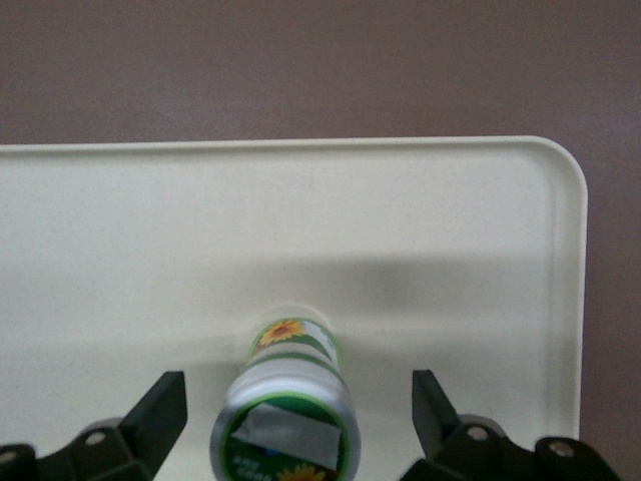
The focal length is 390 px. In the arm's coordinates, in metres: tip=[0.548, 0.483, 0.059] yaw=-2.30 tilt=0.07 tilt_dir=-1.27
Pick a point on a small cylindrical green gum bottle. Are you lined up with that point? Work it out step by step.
Small cylindrical green gum bottle: pixel (288, 402)
Where the gripper would land: (300, 373)
Gap right in the picture ≈ -0.004 m
Gap up in the picture ≈ -0.001 m
Picture right, in the arm's axes = (cos(yaw), sin(yaw)) = (cos(-2.30), sin(-2.30)) = (-0.666, -0.746)
Picture up, in the arm's axes = (-sin(yaw), cos(yaw)) = (0.746, -0.666)
Move = gap right × picture right + gap up × picture up = -0.004 × (-0.666, -0.746) + (-0.001) × (0.746, -0.666) = (0.002, 0.004) m
Goal = tip + move = (0.548, 0.483) + (0.002, 0.004) = (0.550, 0.487) m
Distance to move = √(0.002² + 0.004²) = 0.004 m
Lined up (within 0.02 m)? 0.004 < 0.02, so yes
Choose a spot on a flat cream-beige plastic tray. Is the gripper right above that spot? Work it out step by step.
Flat cream-beige plastic tray: pixel (141, 230)
Where the gripper would land: (300, 373)
Gap right in the picture ≈ -0.088 m
Gap up in the picture ≈ 0.057 m
Picture right, in the arm's axes = (cos(yaw), sin(yaw)) = (cos(-2.30), sin(-2.30)) = (-0.666, -0.746)
Picture up, in the arm's axes = (-sin(yaw), cos(yaw)) = (0.746, -0.666)
Move = gap right × picture right + gap up × picture up = -0.088 × (-0.666, -0.746) + 0.057 × (0.746, -0.666) = (0.101, 0.028) m
Goal = tip + move = (0.548, 0.483) + (0.101, 0.028) = (0.649, 0.511) m
Distance to move = √(0.101² + 0.028²) = 0.105 m
Lined up (within 0.02 m)? 0.105 ≥ 0.02, so no
